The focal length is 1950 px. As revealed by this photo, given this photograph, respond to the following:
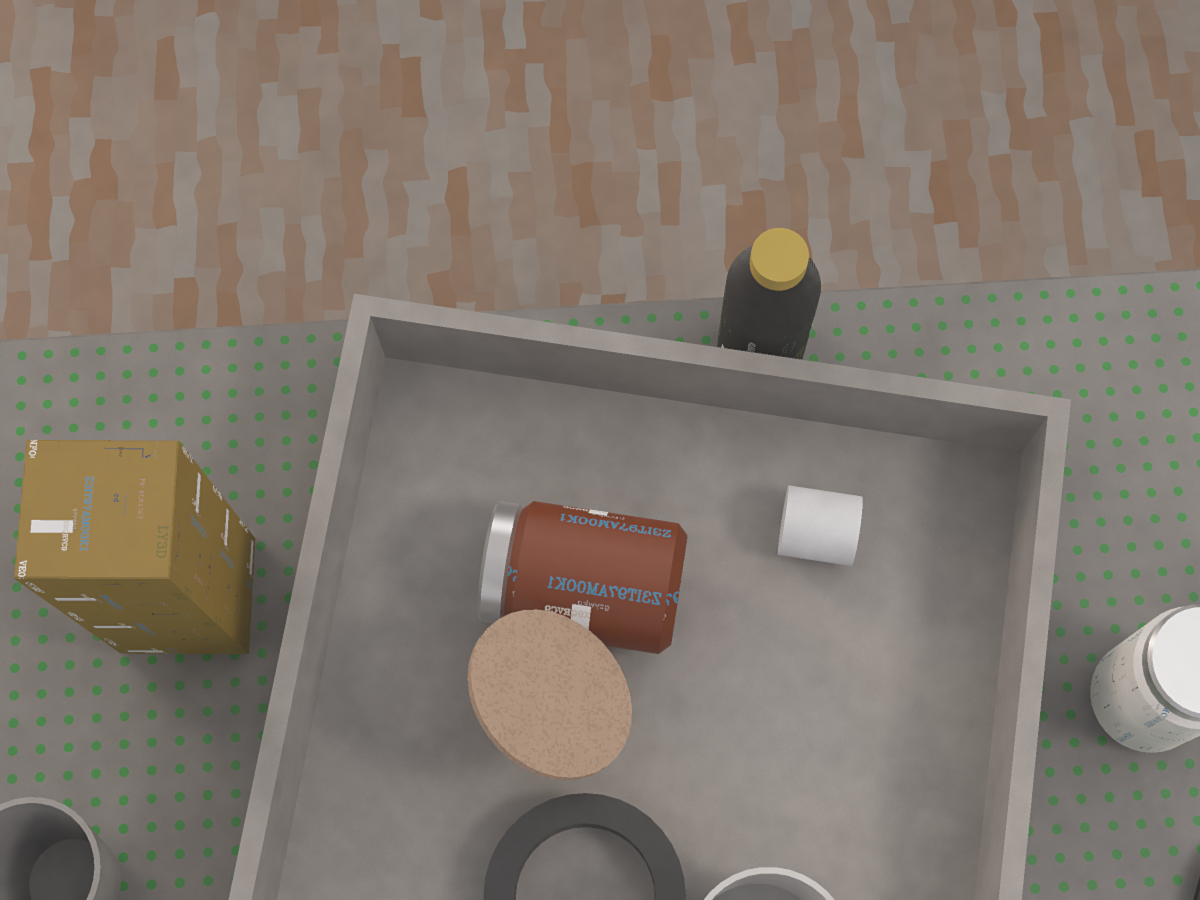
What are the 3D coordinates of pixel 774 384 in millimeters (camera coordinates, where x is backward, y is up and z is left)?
(-1086, 36, -97)

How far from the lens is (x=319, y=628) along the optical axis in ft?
3.520

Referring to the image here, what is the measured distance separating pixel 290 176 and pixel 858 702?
1277 mm

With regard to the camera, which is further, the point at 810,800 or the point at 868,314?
the point at 868,314

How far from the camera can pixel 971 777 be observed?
1.082m

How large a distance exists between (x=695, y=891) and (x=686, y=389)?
11.08 inches

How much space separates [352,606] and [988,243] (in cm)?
122.8

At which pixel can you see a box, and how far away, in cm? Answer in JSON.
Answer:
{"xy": [135, 546], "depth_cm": 91.7}

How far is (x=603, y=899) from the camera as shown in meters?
1.066

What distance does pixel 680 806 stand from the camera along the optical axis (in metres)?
1.079

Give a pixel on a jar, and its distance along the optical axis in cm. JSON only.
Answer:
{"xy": [585, 571], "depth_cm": 104.2}

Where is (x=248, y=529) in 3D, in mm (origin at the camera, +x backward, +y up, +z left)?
(-1105, -45, 199)

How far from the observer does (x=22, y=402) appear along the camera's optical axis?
1151 millimetres

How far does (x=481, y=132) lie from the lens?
2.196 metres

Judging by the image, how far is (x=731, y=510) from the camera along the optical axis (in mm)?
1125

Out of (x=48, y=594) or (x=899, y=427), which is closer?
(x=48, y=594)

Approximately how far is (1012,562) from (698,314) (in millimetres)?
234

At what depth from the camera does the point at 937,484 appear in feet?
3.702
